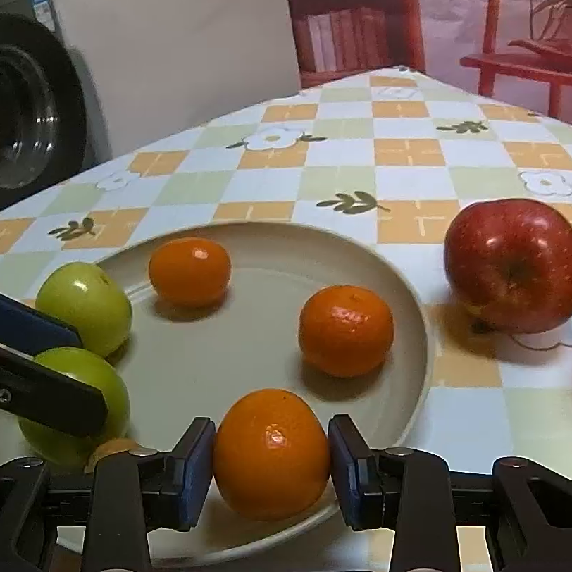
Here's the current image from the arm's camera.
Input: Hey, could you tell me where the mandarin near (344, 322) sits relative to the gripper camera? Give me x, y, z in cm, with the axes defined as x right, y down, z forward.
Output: (2.8, 0.7, 20.3)
